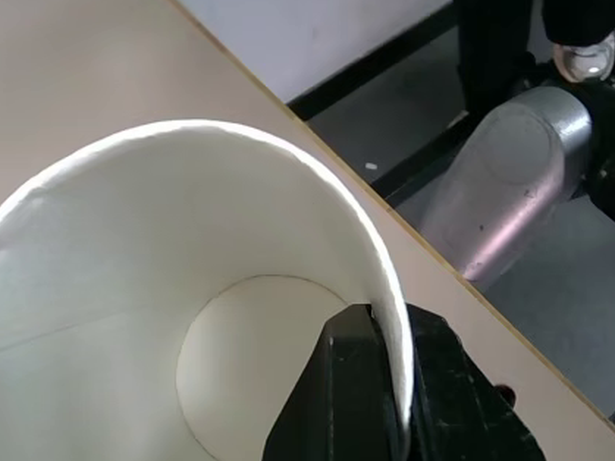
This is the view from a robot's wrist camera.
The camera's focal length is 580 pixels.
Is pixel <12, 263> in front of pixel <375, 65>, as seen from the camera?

yes

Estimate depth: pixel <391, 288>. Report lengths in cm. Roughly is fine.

7 cm

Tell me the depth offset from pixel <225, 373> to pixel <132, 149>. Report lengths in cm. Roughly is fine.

-6 cm

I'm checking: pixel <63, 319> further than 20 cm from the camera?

no

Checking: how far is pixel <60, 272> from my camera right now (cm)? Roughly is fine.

9 cm

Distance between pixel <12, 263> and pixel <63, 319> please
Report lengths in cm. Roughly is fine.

2 cm

